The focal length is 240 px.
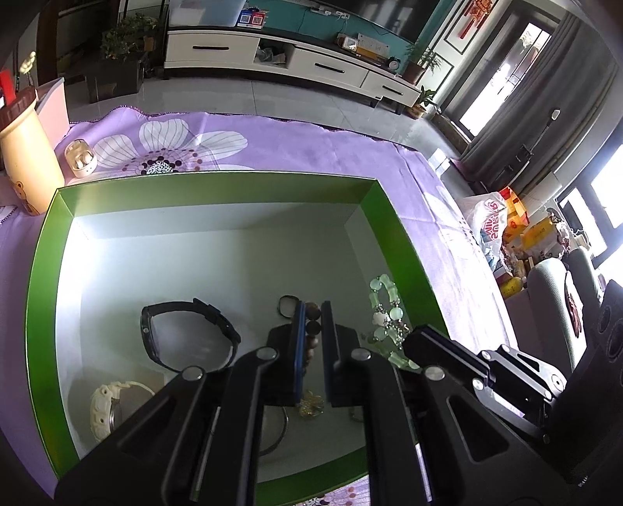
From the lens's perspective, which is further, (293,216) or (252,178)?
(293,216)

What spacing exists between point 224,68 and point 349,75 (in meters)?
0.893

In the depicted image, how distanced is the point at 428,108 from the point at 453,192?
1.266m

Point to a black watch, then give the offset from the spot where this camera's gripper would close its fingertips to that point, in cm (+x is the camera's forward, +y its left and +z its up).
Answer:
(187,335), offset (2.2, 9.2, -3.1)

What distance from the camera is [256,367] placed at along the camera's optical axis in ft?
0.232

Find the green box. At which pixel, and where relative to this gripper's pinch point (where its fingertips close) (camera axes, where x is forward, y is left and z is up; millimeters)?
(218, 183), offset (28, 66, 80)

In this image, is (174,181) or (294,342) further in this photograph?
(174,181)

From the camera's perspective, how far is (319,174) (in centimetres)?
18.3

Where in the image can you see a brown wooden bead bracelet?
(312, 329)

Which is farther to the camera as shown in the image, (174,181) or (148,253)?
(148,253)

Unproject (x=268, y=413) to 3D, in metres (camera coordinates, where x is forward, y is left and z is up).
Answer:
(0.142, 0.031, -0.122)

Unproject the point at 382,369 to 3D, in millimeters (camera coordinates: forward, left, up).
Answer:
(68, -23, -40)

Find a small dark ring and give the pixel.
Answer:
(288, 306)

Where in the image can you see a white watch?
(113, 405)

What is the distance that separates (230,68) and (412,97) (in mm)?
1527

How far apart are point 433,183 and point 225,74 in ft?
5.091

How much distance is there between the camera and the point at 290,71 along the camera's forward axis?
1.323 m

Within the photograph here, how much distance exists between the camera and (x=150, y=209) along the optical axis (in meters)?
0.153

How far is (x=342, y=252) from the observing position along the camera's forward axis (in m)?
0.242

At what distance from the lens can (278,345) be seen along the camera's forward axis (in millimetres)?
86

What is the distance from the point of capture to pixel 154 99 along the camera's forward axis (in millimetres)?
959

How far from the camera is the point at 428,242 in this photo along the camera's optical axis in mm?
309
